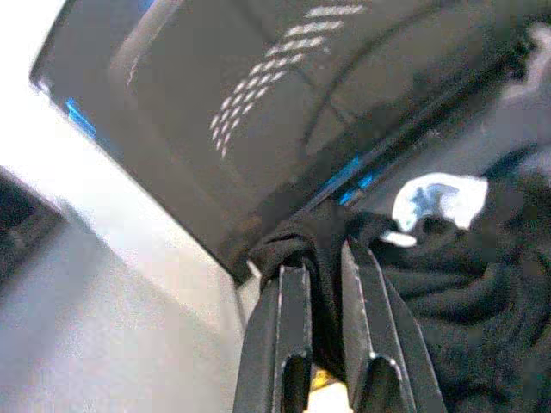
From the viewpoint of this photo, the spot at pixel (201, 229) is 13.2 in away.
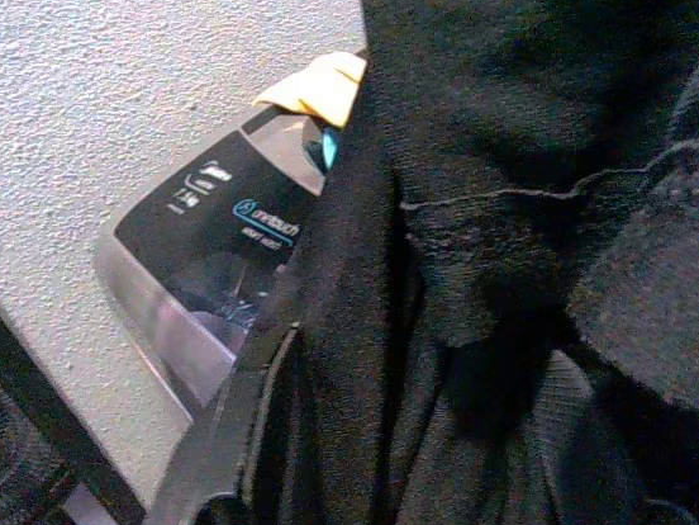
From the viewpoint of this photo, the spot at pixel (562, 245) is 3.0 in away.
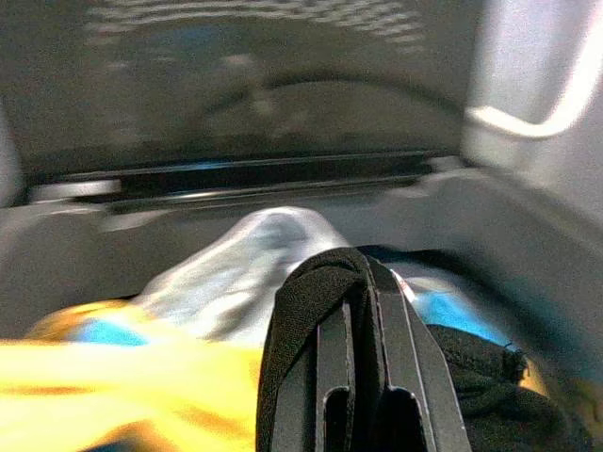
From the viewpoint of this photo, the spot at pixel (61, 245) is 11.1 in away.
